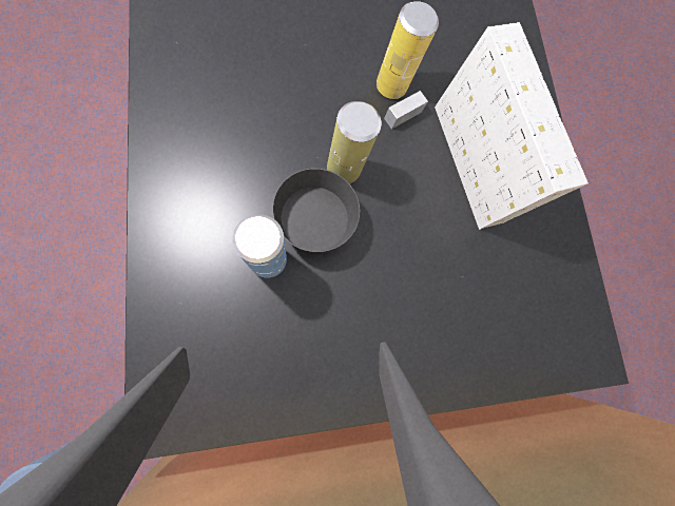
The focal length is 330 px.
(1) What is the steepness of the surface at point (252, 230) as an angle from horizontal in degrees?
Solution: Approximately 0 degrees.
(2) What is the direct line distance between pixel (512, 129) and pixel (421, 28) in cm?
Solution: Approximately 17.3 cm.
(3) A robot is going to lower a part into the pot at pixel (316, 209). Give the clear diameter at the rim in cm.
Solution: Approximately 11.6 cm.
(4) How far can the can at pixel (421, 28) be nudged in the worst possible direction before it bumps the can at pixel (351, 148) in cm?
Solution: Approximately 12.2 cm.
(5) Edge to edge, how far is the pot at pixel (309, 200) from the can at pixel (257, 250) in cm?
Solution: Approximately 0.5 cm.
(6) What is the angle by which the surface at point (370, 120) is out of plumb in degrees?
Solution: Approximately 90 degrees.
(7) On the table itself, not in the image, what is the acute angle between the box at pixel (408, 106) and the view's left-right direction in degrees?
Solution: Approximately 34 degrees.
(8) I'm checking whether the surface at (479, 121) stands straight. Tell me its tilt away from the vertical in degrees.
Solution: Approximately 0 degrees.
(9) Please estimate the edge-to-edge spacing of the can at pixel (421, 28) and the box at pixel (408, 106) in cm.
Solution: Approximately 1.7 cm.
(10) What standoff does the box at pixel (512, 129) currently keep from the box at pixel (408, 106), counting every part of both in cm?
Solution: Approximately 2.7 cm.
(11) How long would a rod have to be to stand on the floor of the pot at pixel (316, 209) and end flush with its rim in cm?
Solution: Approximately 4.3 cm.
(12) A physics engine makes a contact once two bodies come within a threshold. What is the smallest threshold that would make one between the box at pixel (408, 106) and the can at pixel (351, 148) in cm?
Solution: Approximately 8.3 cm.
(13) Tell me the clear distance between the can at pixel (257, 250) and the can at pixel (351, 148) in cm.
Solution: Approximately 13.0 cm.
